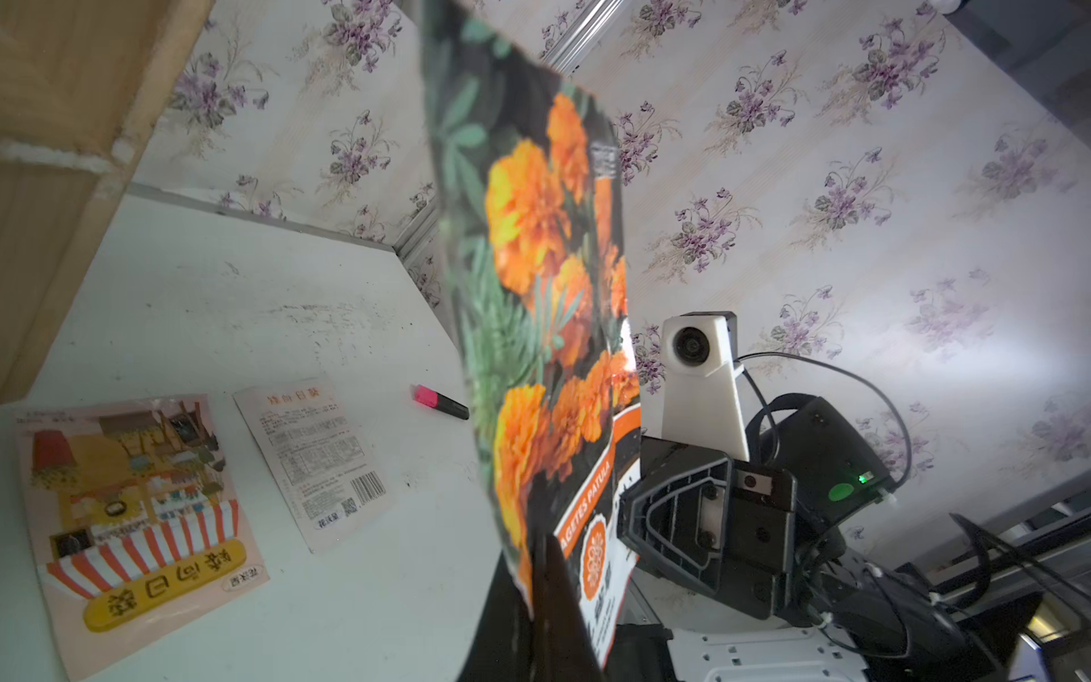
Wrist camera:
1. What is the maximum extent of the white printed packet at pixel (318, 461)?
6.8 inches
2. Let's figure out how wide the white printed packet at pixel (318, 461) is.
4.1 inches
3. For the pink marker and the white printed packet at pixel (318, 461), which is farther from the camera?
The pink marker
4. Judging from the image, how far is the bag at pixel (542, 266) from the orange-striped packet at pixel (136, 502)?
15.3 inches
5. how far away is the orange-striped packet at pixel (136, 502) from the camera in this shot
11.3 inches
